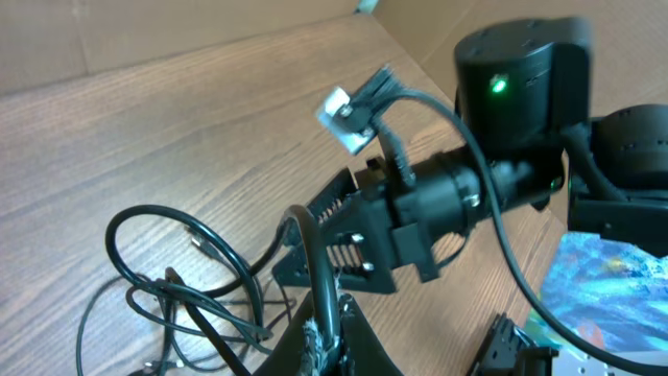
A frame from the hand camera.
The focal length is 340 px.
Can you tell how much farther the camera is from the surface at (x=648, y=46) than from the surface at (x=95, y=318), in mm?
245 mm
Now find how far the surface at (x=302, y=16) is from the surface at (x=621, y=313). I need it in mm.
1147 mm
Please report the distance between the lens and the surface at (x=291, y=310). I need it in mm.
485 mm
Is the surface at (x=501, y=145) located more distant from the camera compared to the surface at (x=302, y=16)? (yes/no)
no
